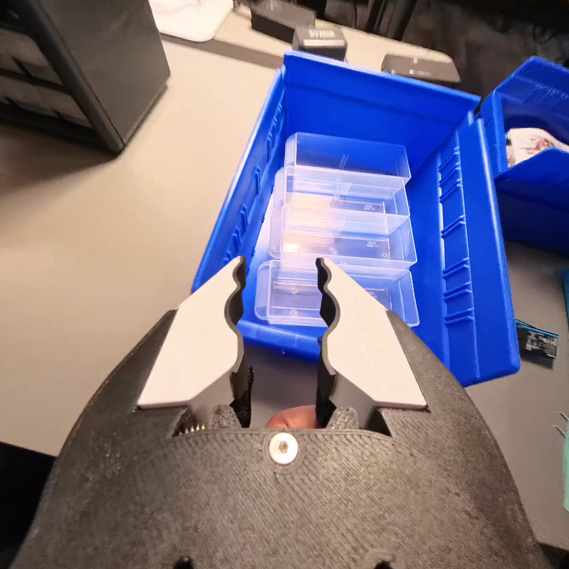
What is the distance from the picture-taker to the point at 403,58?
413mm

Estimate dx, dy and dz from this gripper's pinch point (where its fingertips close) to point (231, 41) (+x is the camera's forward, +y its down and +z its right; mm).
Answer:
(268, -414, -91)

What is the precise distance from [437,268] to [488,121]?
14.94 inches

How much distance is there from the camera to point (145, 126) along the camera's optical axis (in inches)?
13.04

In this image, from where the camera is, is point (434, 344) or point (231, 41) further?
point (231, 41)

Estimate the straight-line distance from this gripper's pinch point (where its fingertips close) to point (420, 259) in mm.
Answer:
192

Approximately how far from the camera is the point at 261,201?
26.0 cm

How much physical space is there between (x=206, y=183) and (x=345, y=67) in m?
0.200

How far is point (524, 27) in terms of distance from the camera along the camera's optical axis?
2431 millimetres

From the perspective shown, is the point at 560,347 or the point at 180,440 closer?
the point at 180,440

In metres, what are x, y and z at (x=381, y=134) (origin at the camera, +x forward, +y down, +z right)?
(0.299, -0.188, 0.122)

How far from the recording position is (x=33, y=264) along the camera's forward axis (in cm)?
24.8

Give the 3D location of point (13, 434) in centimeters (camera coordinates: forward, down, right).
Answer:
(19.6, 12.3, -22.2)

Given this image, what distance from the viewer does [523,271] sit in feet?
1.479

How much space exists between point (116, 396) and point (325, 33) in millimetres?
499

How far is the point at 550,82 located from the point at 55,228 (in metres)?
0.756

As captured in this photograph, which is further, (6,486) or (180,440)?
(6,486)

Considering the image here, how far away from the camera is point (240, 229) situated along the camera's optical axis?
0.686 feet

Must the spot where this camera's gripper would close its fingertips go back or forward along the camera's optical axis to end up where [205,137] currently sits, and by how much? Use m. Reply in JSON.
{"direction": "forward", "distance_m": 0.182}

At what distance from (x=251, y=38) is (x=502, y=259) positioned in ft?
1.776

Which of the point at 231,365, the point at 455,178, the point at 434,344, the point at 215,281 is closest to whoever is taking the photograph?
the point at 231,365

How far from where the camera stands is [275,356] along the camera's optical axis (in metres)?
0.240

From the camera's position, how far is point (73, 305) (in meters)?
0.237

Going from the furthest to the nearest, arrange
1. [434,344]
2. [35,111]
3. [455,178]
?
[35,111], [455,178], [434,344]

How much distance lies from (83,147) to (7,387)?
0.933ft

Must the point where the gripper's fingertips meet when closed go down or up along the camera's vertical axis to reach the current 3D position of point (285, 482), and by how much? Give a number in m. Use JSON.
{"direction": "down", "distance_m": 0.053}

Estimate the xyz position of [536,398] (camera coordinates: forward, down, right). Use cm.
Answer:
(36.5, 17.5, 38.5)
